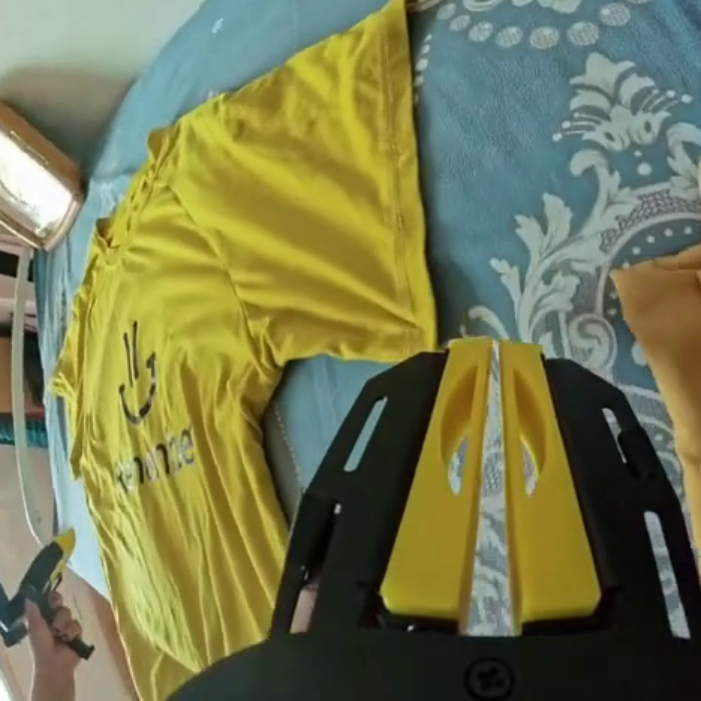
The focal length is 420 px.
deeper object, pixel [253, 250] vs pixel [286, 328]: Pixel [253, 250]
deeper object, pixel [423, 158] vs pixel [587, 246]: Pixel [423, 158]
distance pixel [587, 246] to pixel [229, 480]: 33.3 centimetres
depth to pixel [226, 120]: 38.2 centimetres
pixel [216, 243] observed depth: 39.8 centimetres
